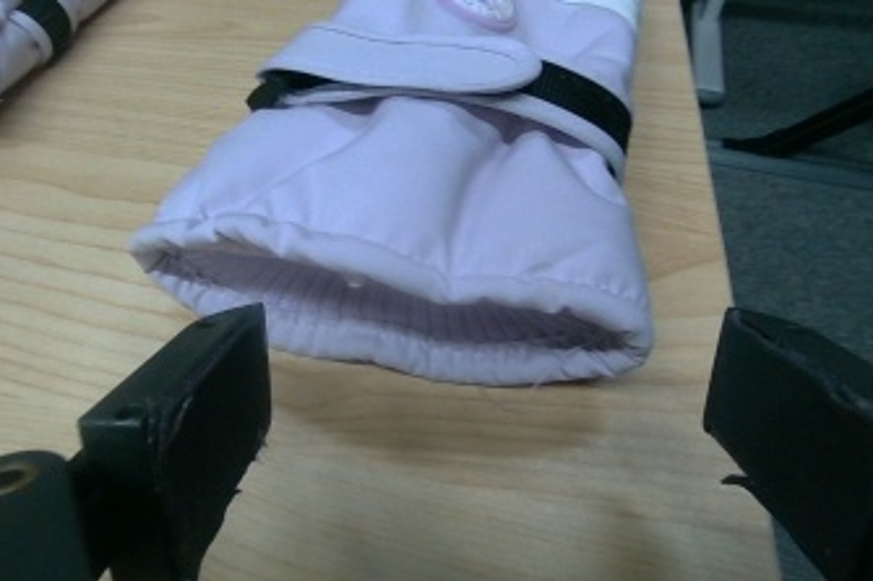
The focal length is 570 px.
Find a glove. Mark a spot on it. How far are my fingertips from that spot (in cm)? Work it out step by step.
Where the fingertips would meet: pixel (476, 345), depth ≈ 11.2 cm
Glove: pixel (402, 209), depth ≈ 11.2 cm
Ahead = object depth - fingertip depth = 11.2 - 11.2 = 0.0 cm
Right of the fingertips ≈ -1.5 cm
Down from the fingertips ≈ -2.7 cm
Total distance = √(ahead² + right² + down²) = √(0.0² + (-1.5)² + (-2.7)²) = 3.1 cm
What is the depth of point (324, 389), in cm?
13.1
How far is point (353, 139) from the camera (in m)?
0.128
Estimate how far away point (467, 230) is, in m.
0.114
